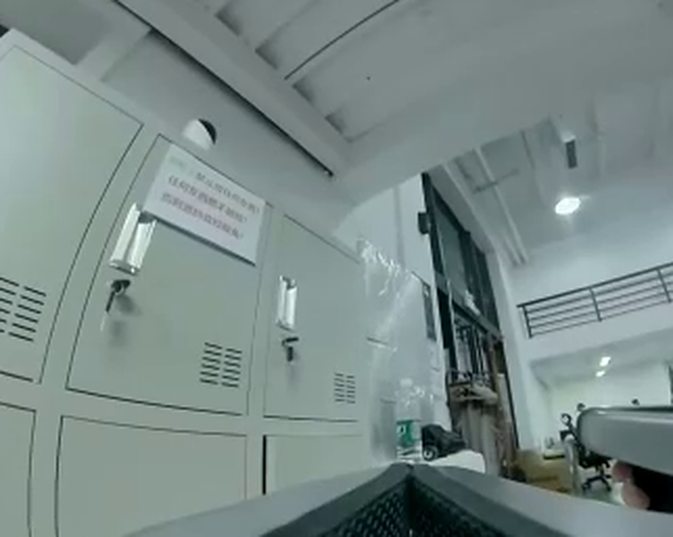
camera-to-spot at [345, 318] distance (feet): 2.5
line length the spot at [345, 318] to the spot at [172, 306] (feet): 1.3
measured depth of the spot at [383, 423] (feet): 2.5
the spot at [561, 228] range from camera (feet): 16.4
